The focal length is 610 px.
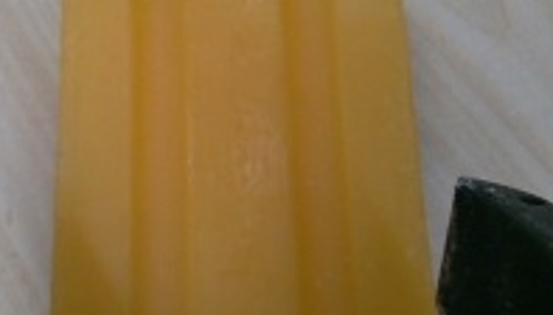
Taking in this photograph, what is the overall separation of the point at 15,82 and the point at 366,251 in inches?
3.66

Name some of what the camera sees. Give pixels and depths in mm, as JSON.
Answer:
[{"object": "orange ridged block", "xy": [248, 215], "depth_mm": 119}]

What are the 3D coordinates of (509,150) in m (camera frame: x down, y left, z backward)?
(-0.002, -0.057, -0.168)

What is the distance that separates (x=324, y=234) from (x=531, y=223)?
4.4cm

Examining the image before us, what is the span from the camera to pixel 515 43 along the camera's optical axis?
0.572ft

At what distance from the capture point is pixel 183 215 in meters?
0.12

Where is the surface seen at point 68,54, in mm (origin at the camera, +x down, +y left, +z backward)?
(-21, 42, -120)

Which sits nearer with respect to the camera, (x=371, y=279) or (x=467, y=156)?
(x=371, y=279)

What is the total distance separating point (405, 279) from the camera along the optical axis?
4.82 inches

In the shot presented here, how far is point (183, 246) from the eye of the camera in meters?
0.12

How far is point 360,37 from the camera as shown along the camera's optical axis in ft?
0.43

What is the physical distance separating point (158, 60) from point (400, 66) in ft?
0.16

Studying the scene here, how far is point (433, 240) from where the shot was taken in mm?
158

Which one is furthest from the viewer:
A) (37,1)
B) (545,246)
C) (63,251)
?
(37,1)

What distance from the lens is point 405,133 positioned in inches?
5.11

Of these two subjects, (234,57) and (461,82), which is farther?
(461,82)

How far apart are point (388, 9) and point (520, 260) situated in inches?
2.65

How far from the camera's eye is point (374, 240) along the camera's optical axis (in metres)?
0.12
